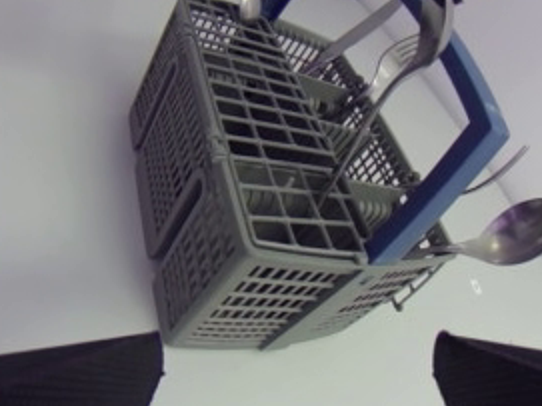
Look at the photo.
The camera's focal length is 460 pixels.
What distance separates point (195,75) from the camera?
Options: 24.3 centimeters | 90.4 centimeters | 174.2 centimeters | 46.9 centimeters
24.3 centimeters
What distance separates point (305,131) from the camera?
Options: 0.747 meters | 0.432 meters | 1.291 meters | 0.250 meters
0.250 meters
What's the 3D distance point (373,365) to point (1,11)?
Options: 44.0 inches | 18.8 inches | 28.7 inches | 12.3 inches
18.8 inches
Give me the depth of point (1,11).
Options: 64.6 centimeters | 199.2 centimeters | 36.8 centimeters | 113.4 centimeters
36.8 centimeters
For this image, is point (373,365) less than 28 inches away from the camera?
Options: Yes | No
Yes
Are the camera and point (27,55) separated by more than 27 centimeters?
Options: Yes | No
Yes
